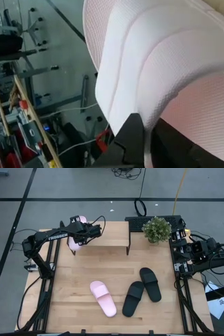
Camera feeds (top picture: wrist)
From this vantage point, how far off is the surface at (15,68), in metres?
Roughly 4.14 metres
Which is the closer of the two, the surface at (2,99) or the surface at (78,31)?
The surface at (78,31)
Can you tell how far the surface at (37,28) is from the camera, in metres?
Roughly 3.78 metres
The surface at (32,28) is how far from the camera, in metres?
Roughly 3.77 metres
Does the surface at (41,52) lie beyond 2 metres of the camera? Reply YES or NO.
YES
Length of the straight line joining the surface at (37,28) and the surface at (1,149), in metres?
Roughly 2.35 metres
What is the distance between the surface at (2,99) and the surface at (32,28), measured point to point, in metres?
Roughly 1.25 metres
